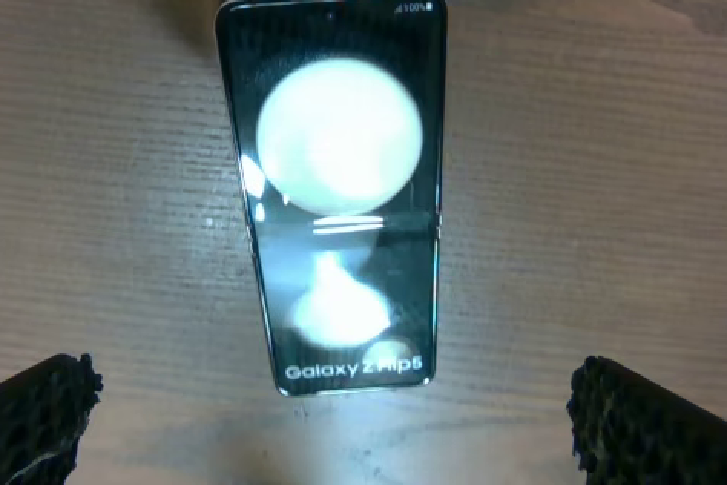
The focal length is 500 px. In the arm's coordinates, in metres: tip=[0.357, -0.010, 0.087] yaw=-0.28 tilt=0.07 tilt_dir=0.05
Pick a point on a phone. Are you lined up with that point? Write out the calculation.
Phone: at (332, 52)
Going straight down, the gripper lands at: (315, 199)
Gap right in the image: about 0.006 m
Gap up in the image: about 0.049 m
Image right, in the arm's axes = (cos(yaw), sin(yaw)) = (cos(-0.28), sin(-0.28)) = (0.961, -0.276)
Image up, in the arm's axes = (-sin(yaw), cos(yaw)) = (0.276, 0.961)
Move = gap right * image right + gap up * image up = 0.006 * (0.961, -0.276) + 0.049 * (0.276, 0.961) = (0.019, 0.045) m
Target = tip + move = (0.357, -0.010) + (0.019, 0.045) = (0.376, 0.035) m
Length of the move = sqrt(0.019^2 + 0.045^2) = 0.049 m
Lined up (within 0.02 m)? 0.049 >= 0.02, so no
